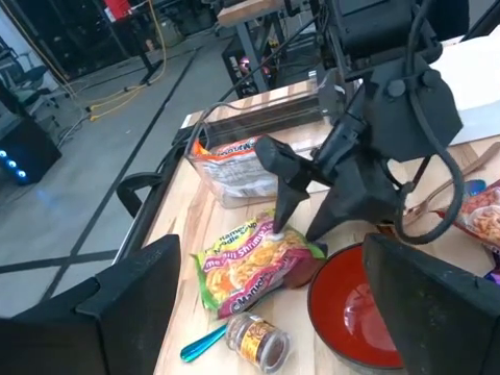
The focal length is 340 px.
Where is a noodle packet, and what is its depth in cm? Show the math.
Position in the image: (250, 259)
Opposite edges: (201, 293), (296, 231)
Size in the image = sqrt((296 - 201)**2 + (293 - 231)**2) = 113 px
Real size ~ 13.1 cm
Depth = focal length * real size / size in the image = 340 * 13.1 / 113 = 39.4 cm
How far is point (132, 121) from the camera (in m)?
3.66
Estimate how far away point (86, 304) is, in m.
0.06
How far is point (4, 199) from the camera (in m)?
3.30
